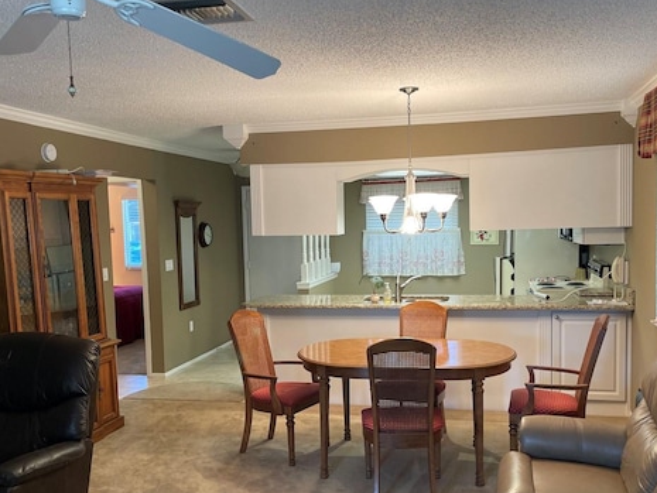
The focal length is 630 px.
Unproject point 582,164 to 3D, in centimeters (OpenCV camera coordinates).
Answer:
(195, -63, 487)

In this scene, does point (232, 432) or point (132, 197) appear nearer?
point (232, 432)

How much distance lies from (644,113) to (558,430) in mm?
2255

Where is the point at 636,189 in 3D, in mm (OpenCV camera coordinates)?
(2272, -414, 4663)

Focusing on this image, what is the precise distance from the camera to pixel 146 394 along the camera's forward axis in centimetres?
566

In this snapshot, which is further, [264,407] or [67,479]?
[264,407]

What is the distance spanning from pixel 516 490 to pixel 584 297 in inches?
112

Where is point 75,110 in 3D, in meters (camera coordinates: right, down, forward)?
(-1.79, -0.96, 4.50)

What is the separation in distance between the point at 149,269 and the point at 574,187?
394 centimetres

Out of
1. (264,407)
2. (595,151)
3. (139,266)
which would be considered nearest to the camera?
(264,407)

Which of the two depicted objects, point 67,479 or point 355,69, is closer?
point 67,479

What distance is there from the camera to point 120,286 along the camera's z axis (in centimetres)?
914

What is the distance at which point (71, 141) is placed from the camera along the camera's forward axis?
16.5 ft

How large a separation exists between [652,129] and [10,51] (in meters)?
3.50

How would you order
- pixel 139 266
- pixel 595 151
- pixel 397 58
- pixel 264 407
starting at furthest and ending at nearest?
pixel 139 266
pixel 595 151
pixel 264 407
pixel 397 58

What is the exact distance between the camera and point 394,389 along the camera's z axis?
3.31 m

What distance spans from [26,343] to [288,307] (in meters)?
2.37

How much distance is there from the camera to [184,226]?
6.61 metres

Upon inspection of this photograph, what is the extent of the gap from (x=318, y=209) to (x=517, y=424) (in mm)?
2476

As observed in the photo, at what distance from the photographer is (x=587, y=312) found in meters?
4.73

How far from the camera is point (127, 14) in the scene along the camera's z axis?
169cm

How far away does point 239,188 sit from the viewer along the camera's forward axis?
7995 mm

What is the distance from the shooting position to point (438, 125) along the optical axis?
513 centimetres
